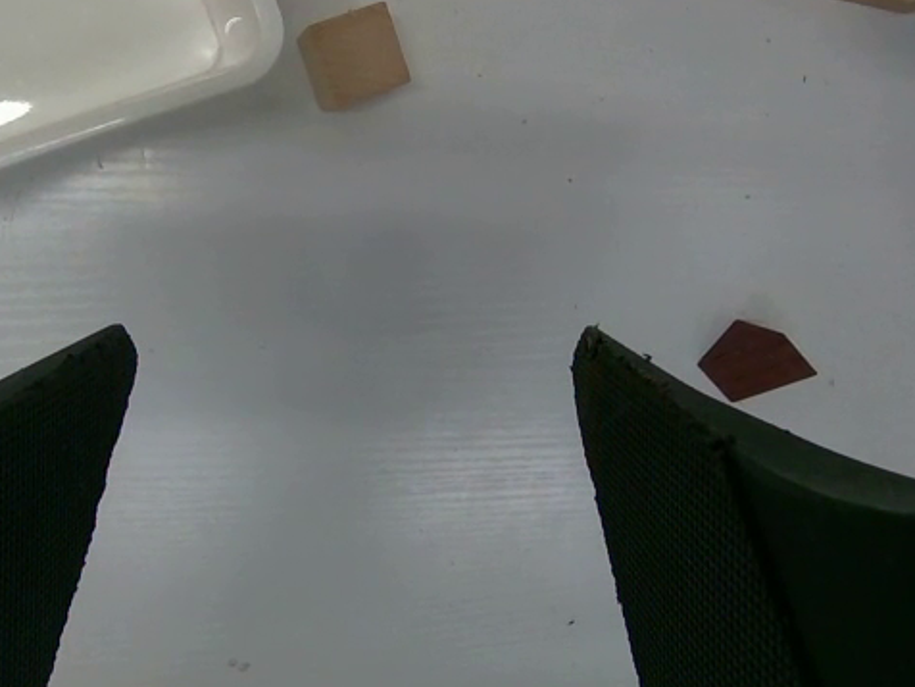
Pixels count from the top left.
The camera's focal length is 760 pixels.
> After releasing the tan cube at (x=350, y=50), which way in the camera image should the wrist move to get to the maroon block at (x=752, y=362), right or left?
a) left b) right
b
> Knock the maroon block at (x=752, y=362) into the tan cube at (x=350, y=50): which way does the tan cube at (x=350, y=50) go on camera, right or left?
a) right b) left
b
